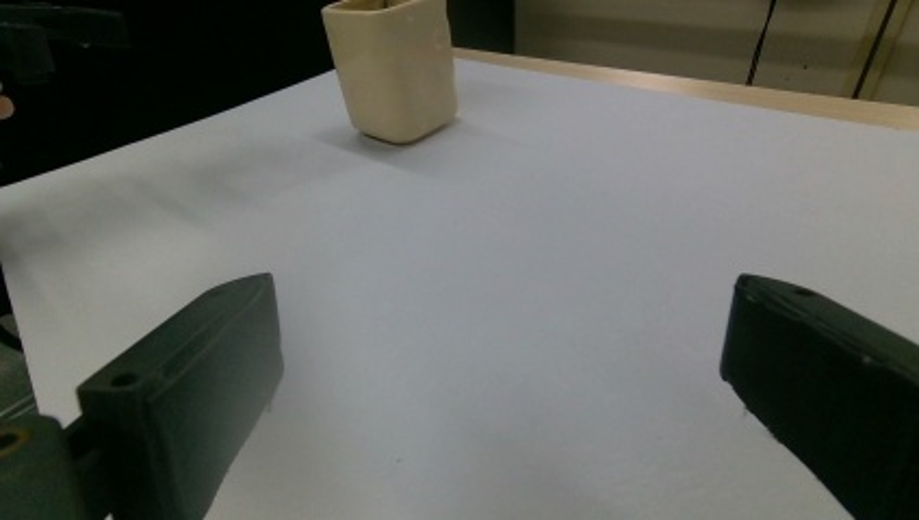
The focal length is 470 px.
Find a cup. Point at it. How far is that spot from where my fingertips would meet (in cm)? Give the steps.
Where the fingertips would meet: pixel (495, 295), depth: about 11.2 cm
Cup: pixel (393, 68), depth: about 36.8 cm
Ahead = object depth - fingertip depth = 36.8 - 11.2 = 25.6 cm
Right of the fingertips: about -5.9 cm
Down from the fingertips: about -15.9 cm
Straight-line distance = sqrt(ahead^2 + right^2 + down^2) = sqrt(25.6^2 + (-5.9)^2 + (-15.9)^2) = 30.7 cm
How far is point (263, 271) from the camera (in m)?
0.294
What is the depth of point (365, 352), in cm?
23.2
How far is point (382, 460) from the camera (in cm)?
18.6
